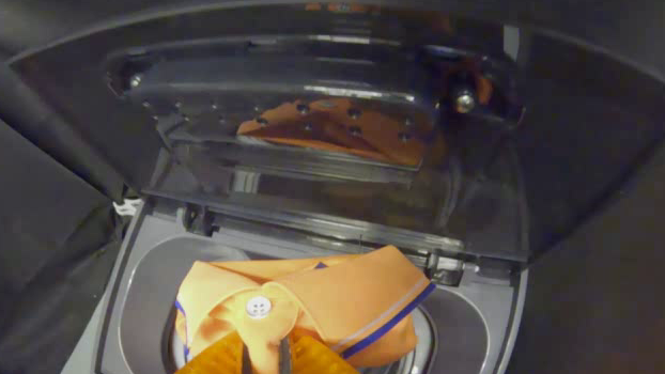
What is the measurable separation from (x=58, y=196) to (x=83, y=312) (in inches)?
22.13

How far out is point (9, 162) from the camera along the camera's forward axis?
606 mm

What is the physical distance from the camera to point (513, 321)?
213 mm

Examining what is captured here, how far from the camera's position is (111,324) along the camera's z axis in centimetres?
24.2

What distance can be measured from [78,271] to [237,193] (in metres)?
1.197

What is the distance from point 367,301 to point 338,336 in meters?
0.023

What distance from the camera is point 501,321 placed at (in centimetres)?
21.9

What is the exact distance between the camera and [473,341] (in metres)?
0.220

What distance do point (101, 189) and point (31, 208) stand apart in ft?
0.868

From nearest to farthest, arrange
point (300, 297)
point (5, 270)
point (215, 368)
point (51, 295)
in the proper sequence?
point (215, 368) < point (300, 297) < point (5, 270) < point (51, 295)

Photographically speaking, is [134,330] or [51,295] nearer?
[134,330]

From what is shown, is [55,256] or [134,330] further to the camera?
[55,256]

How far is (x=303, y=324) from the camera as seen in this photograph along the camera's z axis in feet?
0.429

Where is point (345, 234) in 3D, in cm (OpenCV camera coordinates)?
(1.0, 3.9, 24.9)

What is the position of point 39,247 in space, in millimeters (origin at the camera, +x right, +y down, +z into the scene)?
(-923, 223, 785)

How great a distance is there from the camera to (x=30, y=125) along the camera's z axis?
615 mm

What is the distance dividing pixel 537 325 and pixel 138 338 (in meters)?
0.304

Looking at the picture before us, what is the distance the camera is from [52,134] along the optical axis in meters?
0.678

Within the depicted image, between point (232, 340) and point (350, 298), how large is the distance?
0.054m

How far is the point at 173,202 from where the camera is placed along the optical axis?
0.272 meters

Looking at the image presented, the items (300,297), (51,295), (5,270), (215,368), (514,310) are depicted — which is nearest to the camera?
(215,368)

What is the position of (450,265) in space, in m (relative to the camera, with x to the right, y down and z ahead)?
(0.087, 0.063, 0.234)

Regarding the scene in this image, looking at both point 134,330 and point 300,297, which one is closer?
point 300,297
